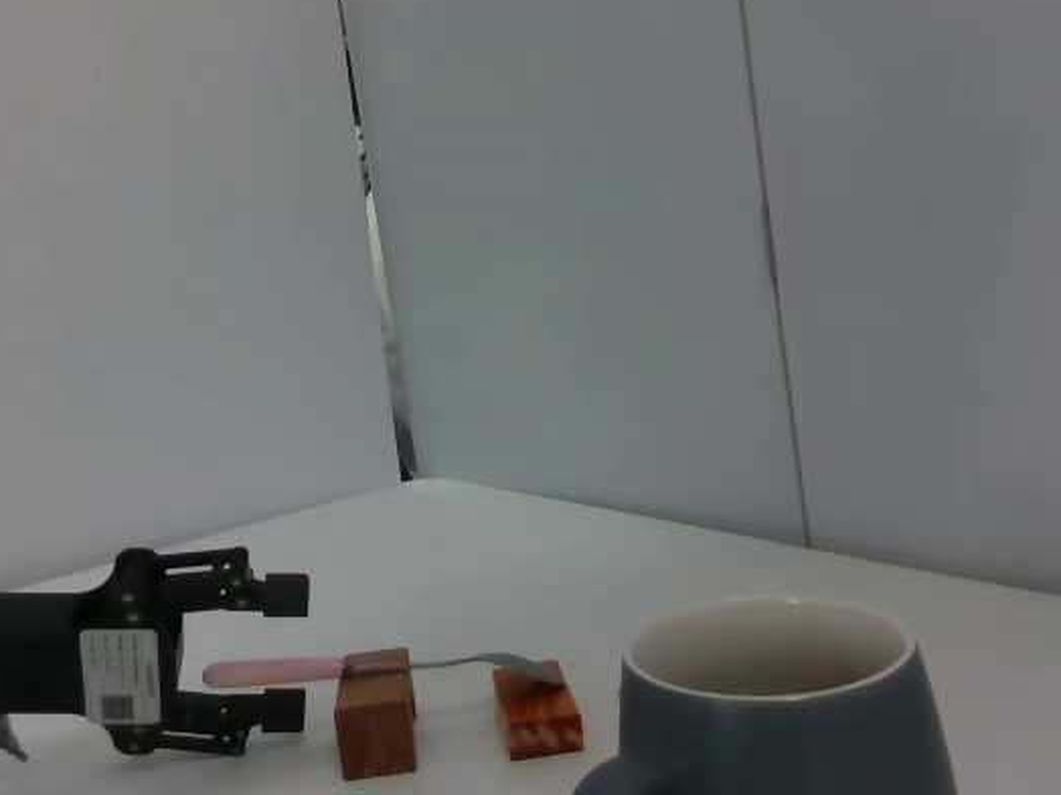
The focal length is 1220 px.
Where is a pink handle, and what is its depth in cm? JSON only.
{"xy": [298, 668], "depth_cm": 55.1}
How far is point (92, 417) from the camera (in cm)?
90.4
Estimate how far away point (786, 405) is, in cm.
71.3
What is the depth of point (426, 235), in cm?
99.1
